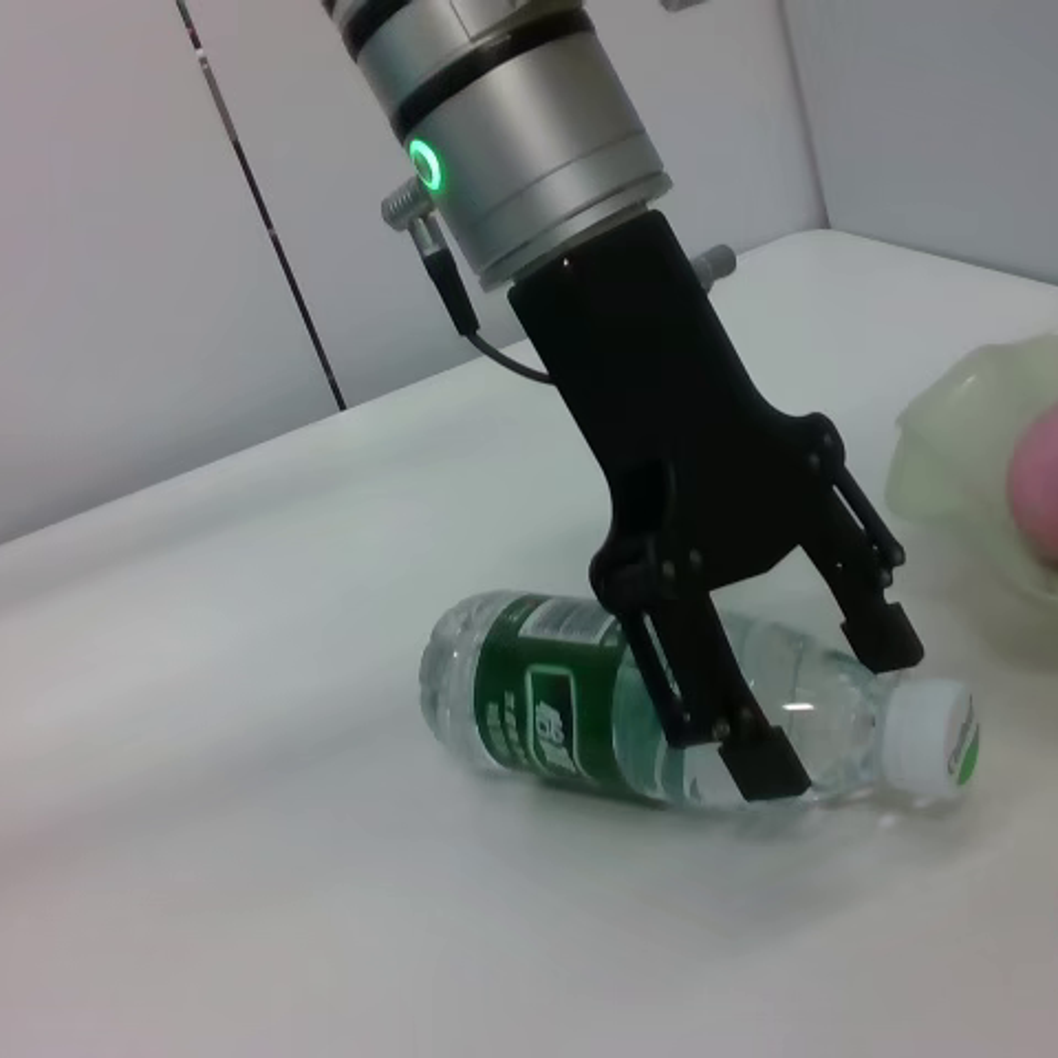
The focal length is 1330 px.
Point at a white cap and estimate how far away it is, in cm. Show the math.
Pixel: (931, 721)
Opposite edges: (930, 679), (930, 796)
Size in pixels = 796 − 679 = 117 px
Physical size ≈ 3.2 cm
Distance from the camera = focal length × physical size ÷ size in pixels = 1330 × 3.2 ÷ 117 = 36.4 cm
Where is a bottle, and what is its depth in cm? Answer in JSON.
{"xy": [530, 677], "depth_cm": 40.6}
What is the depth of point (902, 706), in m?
0.369
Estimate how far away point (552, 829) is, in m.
0.424
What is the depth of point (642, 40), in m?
0.838
